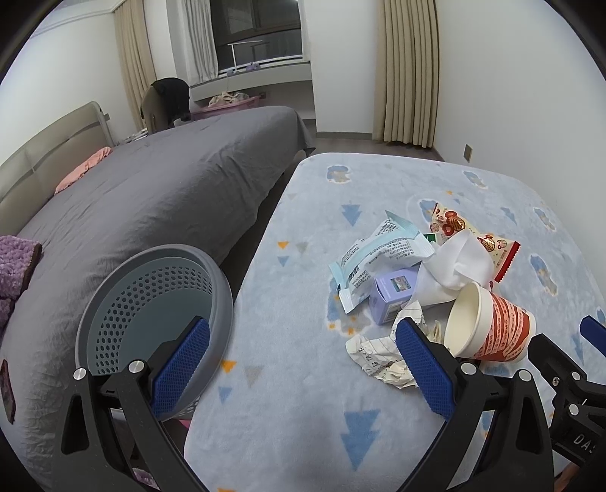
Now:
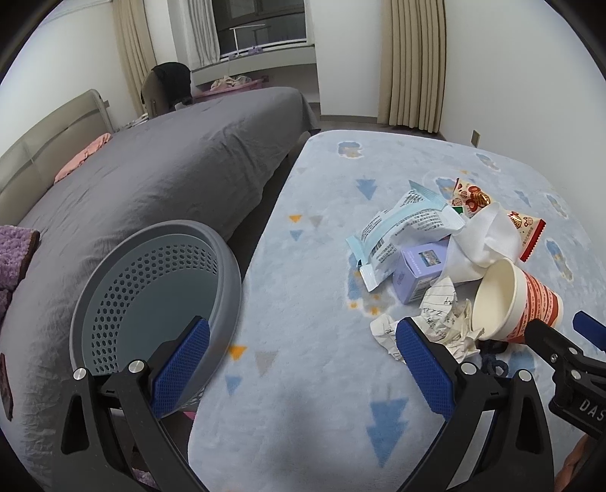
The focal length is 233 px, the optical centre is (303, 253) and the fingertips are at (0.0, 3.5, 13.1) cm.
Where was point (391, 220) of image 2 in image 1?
[367, 248]
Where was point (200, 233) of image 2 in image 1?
[195, 257]
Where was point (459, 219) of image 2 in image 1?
[430, 247]
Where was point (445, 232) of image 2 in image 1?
[416, 260]
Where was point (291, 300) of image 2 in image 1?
[277, 321]
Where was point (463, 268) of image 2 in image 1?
[433, 292]
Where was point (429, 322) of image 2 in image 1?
[395, 343]
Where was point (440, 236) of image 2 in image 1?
[412, 263]
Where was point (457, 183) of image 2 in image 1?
[435, 208]
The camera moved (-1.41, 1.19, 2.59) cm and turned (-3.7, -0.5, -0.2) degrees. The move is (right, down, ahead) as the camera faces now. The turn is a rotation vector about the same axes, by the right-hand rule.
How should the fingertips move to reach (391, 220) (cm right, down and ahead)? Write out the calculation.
In image 1: (367, 248)
Lens distortion: too large to triangulate
Depth ≈ 21.2 cm
Right of the camera ≈ 8.5 cm
Down from the camera ≈ -3.2 cm
Offset = (right, down, depth) - fingertips = (8.5, -3.2, 21.2) - (0.0, 3.5, 13.1) = (8.5, -6.7, 8.1) cm
Between the fingers? no
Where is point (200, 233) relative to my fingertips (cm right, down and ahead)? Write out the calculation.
In image 1: (195, 257)
Lens distortion: too large to triangulate
Depth ≈ 26.8 cm
Right of the camera ≈ -12.8 cm
Down from the camera ≈ -2.5 cm
Offset = (right, down, depth) - fingertips = (-12.8, -2.5, 26.8) - (0.0, 3.5, 13.1) = (-12.8, -6.0, 13.7) cm
Between the fingers? no
